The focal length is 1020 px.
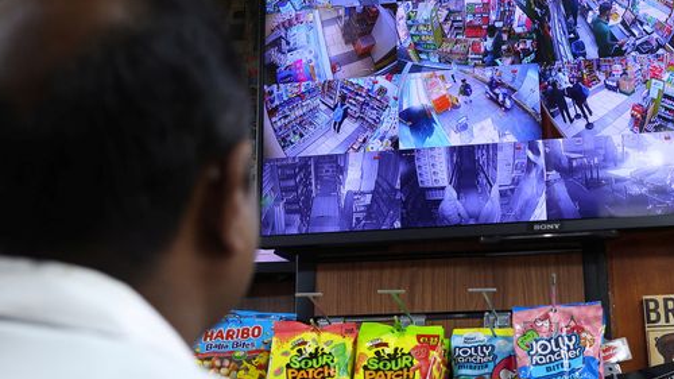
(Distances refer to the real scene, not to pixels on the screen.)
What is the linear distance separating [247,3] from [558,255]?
1.64 metres

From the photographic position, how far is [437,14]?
10.9 ft

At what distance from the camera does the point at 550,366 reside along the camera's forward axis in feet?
8.96

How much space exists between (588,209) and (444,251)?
0.51m

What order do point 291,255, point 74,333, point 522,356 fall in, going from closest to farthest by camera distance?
point 74,333, point 522,356, point 291,255

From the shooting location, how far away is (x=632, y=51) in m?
3.11

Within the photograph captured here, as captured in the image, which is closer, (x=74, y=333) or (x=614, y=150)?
(x=74, y=333)

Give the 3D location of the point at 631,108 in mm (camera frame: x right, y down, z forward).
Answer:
(888, -244, 3051)

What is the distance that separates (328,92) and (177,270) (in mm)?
2633

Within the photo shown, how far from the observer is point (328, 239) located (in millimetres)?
3209

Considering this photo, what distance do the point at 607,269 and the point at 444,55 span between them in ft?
2.77

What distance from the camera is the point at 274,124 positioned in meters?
3.39

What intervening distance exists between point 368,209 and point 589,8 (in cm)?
94

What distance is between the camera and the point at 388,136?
3231 mm

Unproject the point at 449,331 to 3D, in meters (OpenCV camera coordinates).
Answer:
(0.35, 0.45, 3.23)

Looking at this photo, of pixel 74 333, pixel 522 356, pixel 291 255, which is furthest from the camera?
pixel 291 255

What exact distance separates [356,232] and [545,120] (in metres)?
0.68

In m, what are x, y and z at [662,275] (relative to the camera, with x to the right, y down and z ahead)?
(1.00, 0.26, 3.12)

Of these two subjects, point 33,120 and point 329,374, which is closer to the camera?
point 33,120

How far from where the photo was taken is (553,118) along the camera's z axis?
3101 millimetres

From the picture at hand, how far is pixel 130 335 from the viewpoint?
2.09ft

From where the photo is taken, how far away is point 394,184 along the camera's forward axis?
10.4ft

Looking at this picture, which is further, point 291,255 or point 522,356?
point 291,255
